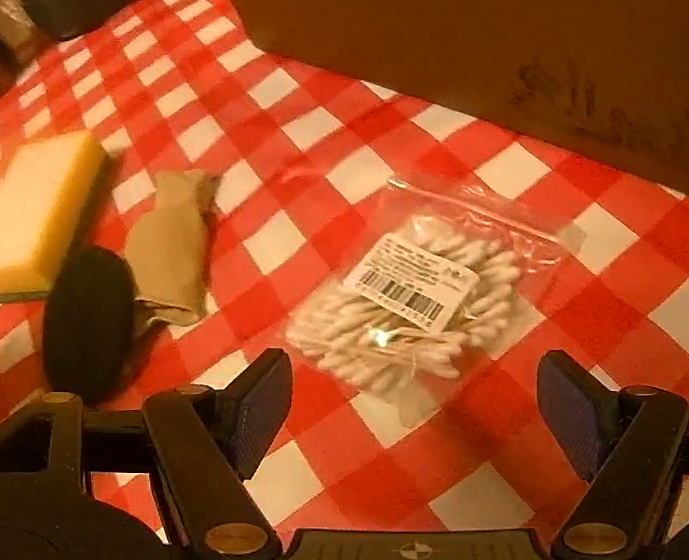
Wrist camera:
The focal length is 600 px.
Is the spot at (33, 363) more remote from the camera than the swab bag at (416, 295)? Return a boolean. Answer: True
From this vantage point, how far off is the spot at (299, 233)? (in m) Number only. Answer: 0.295
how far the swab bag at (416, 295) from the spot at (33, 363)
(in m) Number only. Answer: 0.218
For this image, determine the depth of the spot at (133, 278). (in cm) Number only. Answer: 29.6
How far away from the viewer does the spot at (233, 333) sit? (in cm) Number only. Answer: 27.6
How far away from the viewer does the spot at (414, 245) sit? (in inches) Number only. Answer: 9.8
